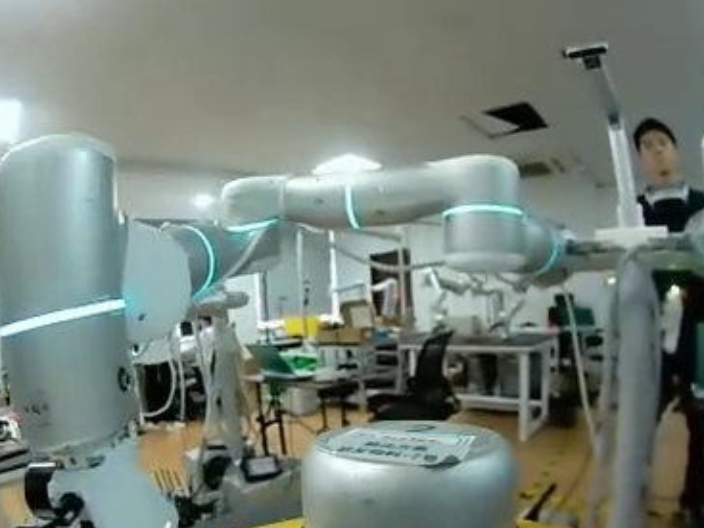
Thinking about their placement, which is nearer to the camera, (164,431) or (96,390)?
(96,390)

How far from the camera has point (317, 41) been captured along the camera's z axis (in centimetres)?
215.7

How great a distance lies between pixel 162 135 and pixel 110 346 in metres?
3.373

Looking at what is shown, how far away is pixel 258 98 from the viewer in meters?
2.771

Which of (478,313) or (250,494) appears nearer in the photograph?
(250,494)

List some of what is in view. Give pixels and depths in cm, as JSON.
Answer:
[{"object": "probe", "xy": [405, 498], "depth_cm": 6.3}]

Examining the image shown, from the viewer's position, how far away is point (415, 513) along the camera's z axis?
62 mm

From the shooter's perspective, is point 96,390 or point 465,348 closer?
point 96,390

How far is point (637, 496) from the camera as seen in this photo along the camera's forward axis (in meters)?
0.709

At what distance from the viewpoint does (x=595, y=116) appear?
111.28 inches

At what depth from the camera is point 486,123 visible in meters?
3.266

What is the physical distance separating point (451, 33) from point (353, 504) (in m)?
2.511

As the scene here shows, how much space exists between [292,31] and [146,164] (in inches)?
86.10

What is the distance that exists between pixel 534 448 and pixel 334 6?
3.049 m

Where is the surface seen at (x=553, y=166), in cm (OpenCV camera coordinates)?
(217.0, -119.2, 407.8)

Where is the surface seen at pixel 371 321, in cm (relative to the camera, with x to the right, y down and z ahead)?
(20.5, 61.8, 434.0)

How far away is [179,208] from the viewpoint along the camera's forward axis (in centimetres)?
466.0

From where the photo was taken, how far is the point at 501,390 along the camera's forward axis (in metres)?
3.454
